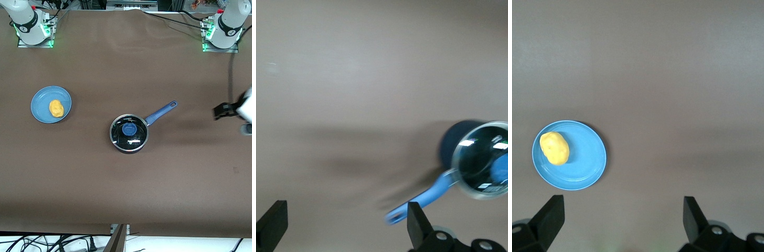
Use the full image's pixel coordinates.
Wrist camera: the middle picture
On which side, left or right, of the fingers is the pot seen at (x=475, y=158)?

right

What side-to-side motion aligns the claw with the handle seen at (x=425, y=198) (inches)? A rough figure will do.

6 inches right

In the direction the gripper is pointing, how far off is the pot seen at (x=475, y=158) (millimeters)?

252 millimeters

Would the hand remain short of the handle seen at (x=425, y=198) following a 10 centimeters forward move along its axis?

yes

